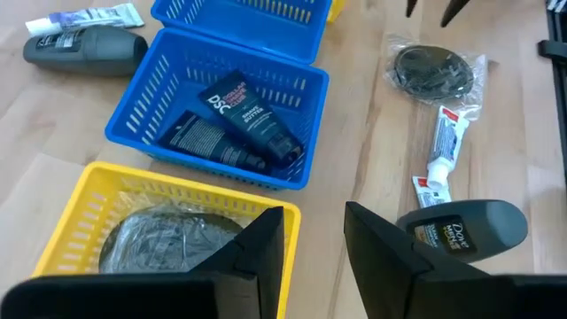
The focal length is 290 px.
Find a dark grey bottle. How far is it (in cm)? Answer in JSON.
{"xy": [101, 50], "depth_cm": 25.1}
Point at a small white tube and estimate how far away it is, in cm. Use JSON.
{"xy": [452, 123], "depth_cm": 31.0}
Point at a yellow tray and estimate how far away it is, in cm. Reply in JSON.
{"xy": [93, 215], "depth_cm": 20.0}
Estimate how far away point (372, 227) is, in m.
0.082
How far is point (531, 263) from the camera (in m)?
0.272
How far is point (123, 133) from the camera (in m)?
0.217
